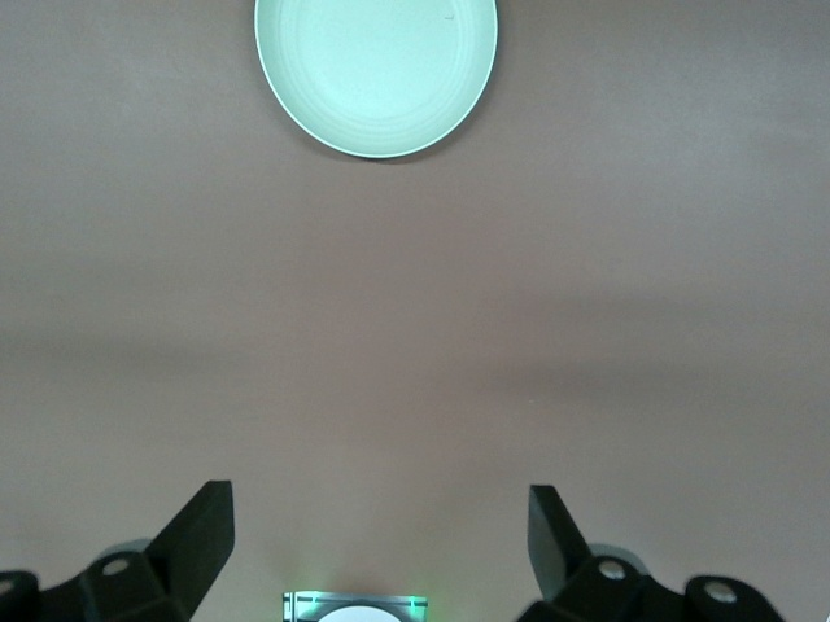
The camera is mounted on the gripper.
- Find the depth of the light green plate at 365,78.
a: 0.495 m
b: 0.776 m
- a
